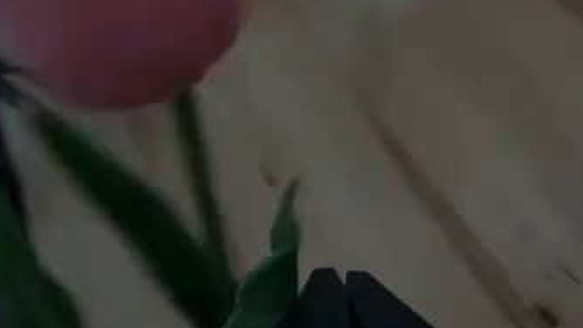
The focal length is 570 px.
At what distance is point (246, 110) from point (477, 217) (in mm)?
193

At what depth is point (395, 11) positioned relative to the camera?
393 mm

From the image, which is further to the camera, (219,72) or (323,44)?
(219,72)

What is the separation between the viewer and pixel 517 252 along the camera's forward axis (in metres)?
0.314

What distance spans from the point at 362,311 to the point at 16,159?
22.62 inches

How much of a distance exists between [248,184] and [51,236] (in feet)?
0.733

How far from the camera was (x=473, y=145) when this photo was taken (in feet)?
1.122

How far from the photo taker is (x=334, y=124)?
1.297ft

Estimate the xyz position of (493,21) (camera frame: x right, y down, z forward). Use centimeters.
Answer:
(12.4, -8.7, 35.5)

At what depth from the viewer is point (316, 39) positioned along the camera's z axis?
42.0 cm

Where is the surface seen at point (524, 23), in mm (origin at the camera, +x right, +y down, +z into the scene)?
(139, -84, 344)

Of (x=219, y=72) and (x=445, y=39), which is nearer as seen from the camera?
(x=445, y=39)

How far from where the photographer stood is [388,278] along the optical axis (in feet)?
1.143

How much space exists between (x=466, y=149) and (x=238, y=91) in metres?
0.186

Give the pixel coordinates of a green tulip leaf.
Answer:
(259,290)

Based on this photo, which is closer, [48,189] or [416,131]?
[416,131]

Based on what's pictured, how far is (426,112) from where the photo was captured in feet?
1.188

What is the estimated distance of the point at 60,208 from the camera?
1.725ft
